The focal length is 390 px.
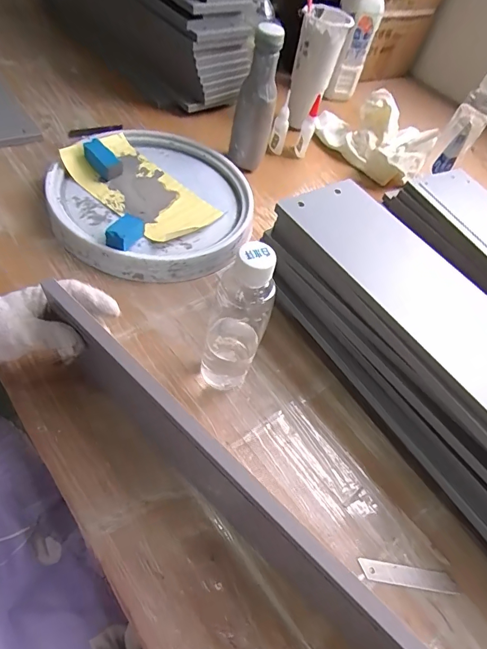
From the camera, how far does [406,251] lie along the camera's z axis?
1.896 ft

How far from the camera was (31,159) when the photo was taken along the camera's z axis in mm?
639

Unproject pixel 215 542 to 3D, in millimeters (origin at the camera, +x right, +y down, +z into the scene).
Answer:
(-27, 207, 351)

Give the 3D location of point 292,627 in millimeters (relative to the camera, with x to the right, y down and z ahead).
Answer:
(43, 270, 325)

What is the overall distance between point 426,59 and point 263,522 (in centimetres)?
128.7

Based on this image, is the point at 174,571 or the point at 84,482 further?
the point at 84,482

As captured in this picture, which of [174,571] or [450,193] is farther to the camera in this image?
[450,193]

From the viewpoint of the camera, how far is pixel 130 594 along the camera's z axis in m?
0.322

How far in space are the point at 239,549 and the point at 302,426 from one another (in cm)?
15.1

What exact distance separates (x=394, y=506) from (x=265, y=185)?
58.6 centimetres

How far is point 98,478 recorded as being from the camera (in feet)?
1.213

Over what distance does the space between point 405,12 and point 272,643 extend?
48.19 inches

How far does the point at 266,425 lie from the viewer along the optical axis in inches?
17.19

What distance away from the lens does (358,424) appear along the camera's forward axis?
471 mm

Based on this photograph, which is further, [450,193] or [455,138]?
[455,138]

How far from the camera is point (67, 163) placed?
23.06 inches

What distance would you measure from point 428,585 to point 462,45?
4.316 ft

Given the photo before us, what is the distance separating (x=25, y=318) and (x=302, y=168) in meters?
0.619

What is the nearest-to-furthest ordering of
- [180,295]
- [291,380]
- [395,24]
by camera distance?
[291,380] < [180,295] < [395,24]

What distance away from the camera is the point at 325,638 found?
32.2 cm

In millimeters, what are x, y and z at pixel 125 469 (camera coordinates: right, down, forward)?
(-119, 147, 377)

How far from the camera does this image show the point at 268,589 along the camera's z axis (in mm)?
339

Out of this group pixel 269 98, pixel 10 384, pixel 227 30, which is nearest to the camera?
pixel 10 384
